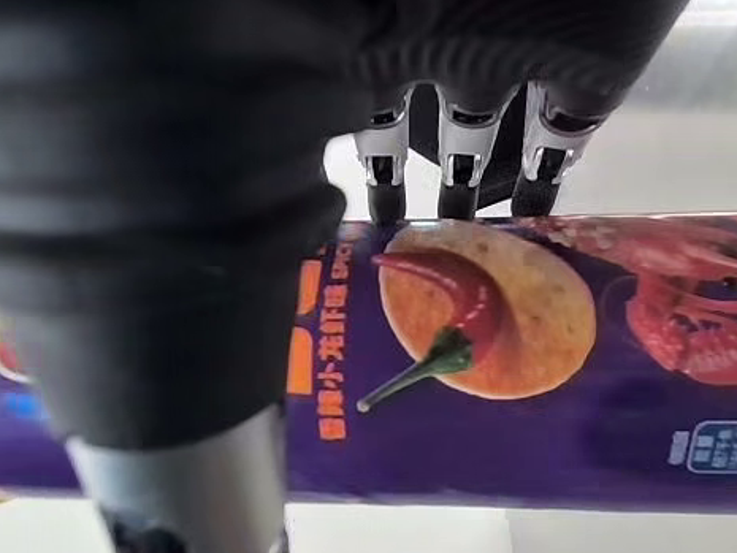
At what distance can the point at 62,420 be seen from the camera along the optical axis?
0.06 m

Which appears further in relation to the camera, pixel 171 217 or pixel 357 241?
pixel 357 241

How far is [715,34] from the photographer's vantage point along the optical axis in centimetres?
21.4

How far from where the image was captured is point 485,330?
0.274ft

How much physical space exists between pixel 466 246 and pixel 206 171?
0.06m

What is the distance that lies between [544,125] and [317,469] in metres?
0.09

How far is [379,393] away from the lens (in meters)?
0.08

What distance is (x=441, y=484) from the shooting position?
3.37 inches

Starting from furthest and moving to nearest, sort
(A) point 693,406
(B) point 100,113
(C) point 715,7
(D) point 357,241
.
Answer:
(C) point 715,7, (D) point 357,241, (A) point 693,406, (B) point 100,113

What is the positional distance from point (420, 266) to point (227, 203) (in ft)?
0.16

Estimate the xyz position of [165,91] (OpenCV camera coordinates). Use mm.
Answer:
(-17, -16, 42)

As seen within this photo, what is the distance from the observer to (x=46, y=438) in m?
0.09

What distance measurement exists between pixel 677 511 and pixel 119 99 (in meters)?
0.11

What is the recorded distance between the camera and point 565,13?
5.6 centimetres

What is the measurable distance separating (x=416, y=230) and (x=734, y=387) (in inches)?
2.47

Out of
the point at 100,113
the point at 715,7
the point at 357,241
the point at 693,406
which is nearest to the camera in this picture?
the point at 100,113

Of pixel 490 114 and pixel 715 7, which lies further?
pixel 715 7

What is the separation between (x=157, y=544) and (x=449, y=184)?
0.12 metres

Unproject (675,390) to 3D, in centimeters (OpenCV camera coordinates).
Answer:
(5.2, 1.9, 7.8)

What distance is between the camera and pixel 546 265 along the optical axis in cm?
8.9

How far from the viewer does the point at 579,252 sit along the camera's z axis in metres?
0.09

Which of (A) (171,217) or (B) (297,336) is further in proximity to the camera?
(B) (297,336)

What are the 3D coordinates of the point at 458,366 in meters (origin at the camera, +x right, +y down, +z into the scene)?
(0.016, 0.016, 0.082)
